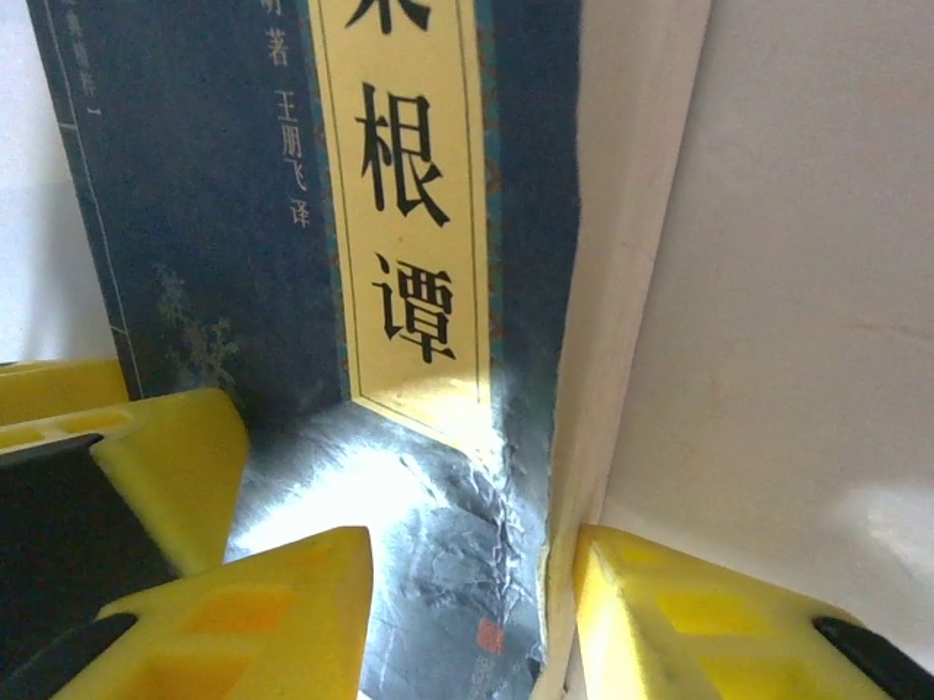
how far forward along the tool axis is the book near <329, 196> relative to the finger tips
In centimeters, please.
2.0 centimeters or so.

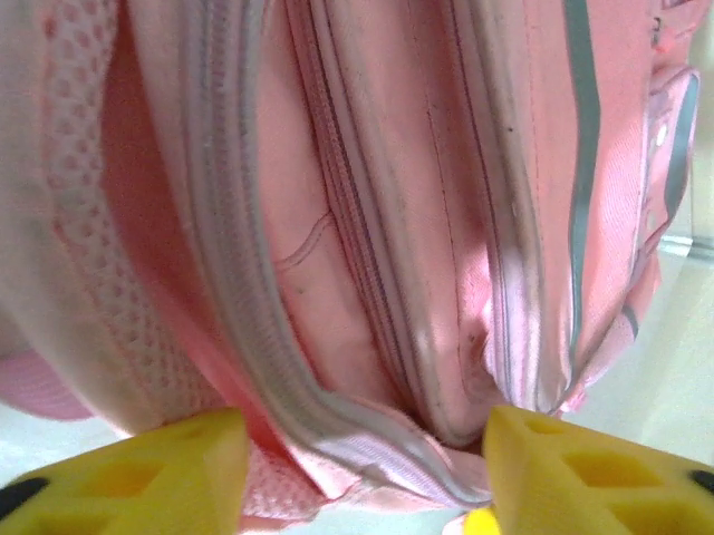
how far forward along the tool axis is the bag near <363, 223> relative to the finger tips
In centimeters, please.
1.8 centimeters or so.

